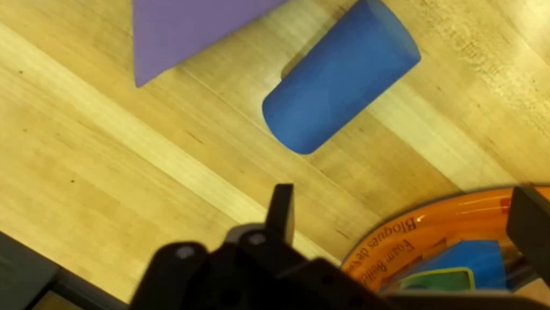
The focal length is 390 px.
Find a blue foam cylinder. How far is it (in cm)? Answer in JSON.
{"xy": [342, 76], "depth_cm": 17.6}
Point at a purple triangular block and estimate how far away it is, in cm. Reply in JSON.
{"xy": [202, 12], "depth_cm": 16.9}
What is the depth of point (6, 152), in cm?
28.8
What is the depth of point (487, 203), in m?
0.228
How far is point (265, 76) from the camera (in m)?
0.220
